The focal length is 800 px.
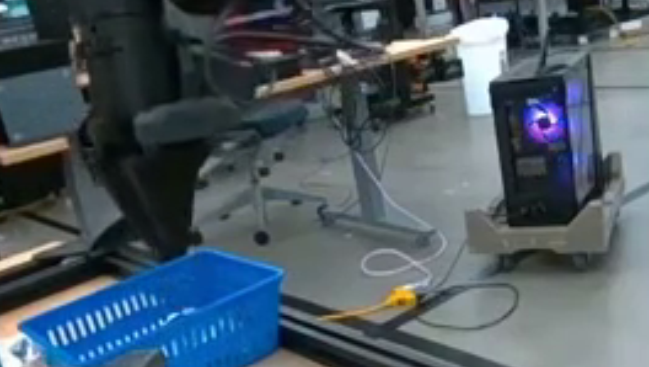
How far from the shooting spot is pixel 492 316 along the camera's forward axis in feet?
7.377

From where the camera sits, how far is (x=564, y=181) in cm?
244.1

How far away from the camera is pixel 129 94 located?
0.515 metres

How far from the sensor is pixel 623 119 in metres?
3.921

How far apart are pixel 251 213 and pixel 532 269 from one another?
1537 millimetres

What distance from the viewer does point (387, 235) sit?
304.4 cm

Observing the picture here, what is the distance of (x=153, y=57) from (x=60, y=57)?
5.542 ft

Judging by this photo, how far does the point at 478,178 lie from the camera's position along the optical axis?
350.4 cm

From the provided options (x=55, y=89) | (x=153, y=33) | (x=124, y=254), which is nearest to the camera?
(x=153, y=33)

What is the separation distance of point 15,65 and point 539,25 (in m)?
3.291

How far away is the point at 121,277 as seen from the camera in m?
0.777

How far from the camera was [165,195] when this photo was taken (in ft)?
1.717

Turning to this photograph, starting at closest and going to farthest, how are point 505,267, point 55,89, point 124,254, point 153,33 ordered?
1. point 153,33
2. point 124,254
3. point 55,89
4. point 505,267

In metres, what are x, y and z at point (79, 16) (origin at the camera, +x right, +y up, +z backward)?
(-0.153, 0.104, -0.519)

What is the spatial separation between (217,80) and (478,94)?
3698 millimetres

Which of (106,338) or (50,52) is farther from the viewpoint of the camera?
(50,52)

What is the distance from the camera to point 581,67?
2.473 metres

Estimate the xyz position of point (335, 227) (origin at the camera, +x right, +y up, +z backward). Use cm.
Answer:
(5.0, -18.3, -325.6)

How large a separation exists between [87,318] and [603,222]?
209.9cm

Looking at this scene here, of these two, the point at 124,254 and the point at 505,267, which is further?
the point at 505,267

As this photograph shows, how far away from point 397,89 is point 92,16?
4.040 metres

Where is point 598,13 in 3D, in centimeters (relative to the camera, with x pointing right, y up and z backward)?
(160.6, 98.9, -463.4)
